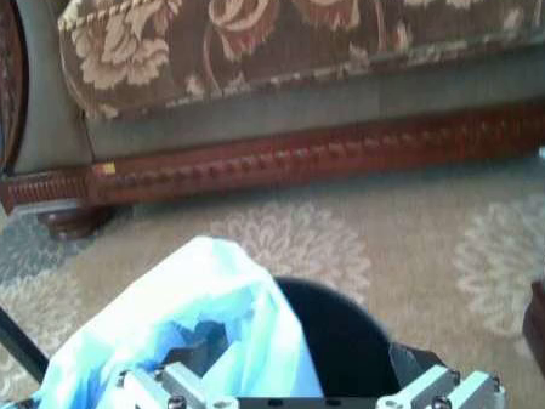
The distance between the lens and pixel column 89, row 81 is 78.7 cm.
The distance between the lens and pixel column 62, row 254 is 100.5 cm.
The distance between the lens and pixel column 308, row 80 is 76.4 cm.
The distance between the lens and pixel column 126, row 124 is 90.3 cm.
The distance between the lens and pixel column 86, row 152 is 93.8 cm.
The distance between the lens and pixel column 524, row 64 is 79.5 cm.
